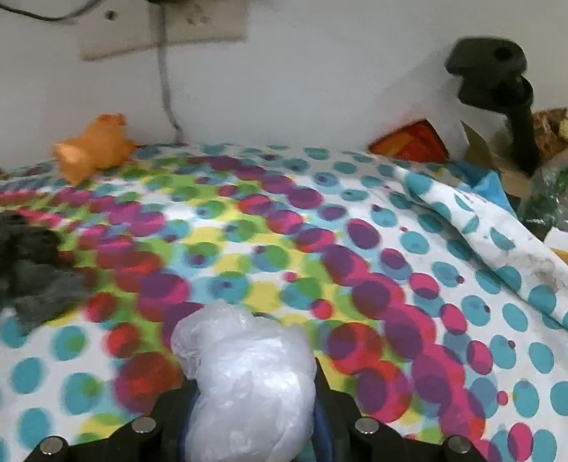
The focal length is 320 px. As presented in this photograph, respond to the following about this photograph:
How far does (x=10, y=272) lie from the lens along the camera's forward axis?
0.146m

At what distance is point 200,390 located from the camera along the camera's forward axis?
8.4cm

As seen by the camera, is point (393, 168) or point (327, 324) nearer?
point (327, 324)

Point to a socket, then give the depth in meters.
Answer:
[195,18], 0.236 meters

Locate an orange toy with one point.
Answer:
(96,152)

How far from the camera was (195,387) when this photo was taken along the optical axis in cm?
8.8

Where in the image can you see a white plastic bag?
(244, 399)

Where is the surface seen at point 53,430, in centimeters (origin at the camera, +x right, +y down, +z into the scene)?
(-11.2, 9.3, 9.9)

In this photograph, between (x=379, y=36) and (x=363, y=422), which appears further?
(x=379, y=36)

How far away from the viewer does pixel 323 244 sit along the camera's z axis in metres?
0.212

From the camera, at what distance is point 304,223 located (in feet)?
0.749

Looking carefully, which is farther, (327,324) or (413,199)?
(413,199)

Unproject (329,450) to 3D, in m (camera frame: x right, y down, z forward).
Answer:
(0.013, 0.056, 0.067)

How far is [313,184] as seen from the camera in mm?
272

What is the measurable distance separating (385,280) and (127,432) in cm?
16.7

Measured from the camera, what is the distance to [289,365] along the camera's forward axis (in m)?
0.085

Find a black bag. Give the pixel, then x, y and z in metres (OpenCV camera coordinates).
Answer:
[24, 265], at (-0.165, 0.015, 0.151)

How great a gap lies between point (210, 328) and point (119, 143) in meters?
0.259

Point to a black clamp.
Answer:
(495, 80)

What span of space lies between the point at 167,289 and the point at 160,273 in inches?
0.58

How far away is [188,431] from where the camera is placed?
74 mm

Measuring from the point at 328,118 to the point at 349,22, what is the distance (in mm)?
107
